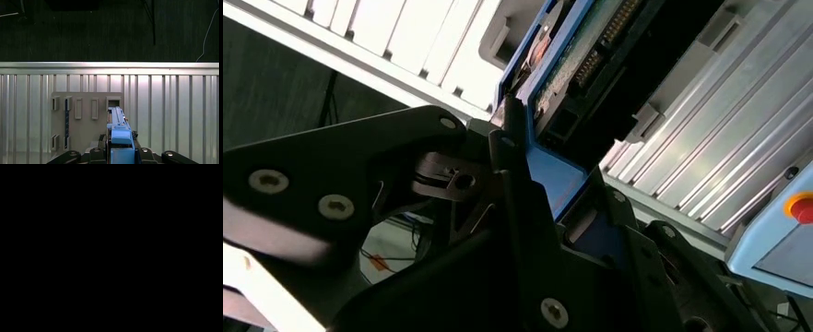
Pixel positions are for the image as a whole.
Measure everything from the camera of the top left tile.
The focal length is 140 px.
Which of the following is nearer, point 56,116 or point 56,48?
point 56,116

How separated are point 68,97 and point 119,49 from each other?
3.066ft

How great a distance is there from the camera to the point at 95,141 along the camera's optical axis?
37.9cm

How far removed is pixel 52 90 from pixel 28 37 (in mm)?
1102

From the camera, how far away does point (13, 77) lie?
15.58 inches

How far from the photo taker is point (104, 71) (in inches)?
15.54

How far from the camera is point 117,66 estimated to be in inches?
15.53

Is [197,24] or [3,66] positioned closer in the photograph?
[3,66]

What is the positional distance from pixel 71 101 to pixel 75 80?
2.41 inches

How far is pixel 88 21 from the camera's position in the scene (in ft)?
4.000

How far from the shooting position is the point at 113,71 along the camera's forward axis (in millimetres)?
395

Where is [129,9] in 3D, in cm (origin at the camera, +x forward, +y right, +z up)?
(122.1, 18.2, 67.2)

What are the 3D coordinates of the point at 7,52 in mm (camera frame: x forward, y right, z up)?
(1228, -935, 286)

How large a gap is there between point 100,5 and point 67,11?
307 mm

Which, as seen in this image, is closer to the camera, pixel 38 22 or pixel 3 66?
pixel 3 66

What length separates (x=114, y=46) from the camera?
1214mm

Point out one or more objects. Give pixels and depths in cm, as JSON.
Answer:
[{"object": "grey plate", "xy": [86, 130], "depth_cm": 38.2}, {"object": "disk", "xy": [118, 119], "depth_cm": 18.1}]

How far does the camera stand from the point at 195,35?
1.222 metres
